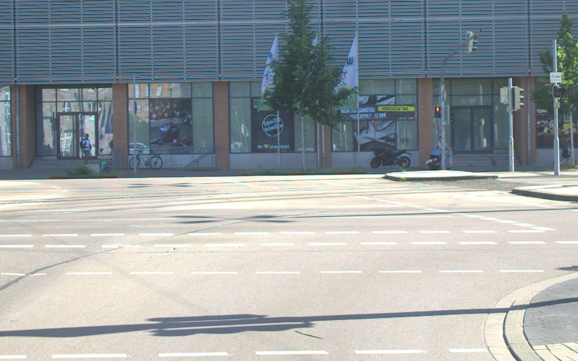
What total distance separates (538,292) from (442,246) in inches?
175

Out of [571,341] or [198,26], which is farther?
[198,26]

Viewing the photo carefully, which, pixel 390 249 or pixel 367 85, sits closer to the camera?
pixel 390 249

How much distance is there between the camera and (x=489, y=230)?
1977 centimetres

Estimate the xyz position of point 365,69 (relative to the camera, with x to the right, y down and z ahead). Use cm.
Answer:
(389, -560, 6443)

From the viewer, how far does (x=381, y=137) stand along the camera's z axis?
6677 centimetres

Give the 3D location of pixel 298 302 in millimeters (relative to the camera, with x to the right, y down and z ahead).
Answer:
(90, 1124, 11747)

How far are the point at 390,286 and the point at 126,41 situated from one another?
54790mm

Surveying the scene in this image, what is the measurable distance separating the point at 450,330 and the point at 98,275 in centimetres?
489

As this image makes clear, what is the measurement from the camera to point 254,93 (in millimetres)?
66883

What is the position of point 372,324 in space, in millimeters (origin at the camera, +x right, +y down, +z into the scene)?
(686, 1179, 10490)

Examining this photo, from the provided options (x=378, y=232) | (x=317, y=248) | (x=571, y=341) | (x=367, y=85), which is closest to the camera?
(x=571, y=341)

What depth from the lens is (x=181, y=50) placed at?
6634 centimetres

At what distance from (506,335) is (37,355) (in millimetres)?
3673

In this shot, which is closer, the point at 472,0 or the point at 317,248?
the point at 317,248

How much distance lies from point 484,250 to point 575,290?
4111 millimetres

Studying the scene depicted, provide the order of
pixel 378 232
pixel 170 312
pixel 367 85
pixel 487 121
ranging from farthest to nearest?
pixel 487 121 > pixel 367 85 > pixel 378 232 > pixel 170 312

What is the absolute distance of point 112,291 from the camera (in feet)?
41.0

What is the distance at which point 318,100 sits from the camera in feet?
190

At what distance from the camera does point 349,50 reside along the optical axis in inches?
2598

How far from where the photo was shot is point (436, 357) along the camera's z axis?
905 centimetres

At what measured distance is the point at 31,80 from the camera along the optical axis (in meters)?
66.7

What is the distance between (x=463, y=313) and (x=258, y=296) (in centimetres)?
210
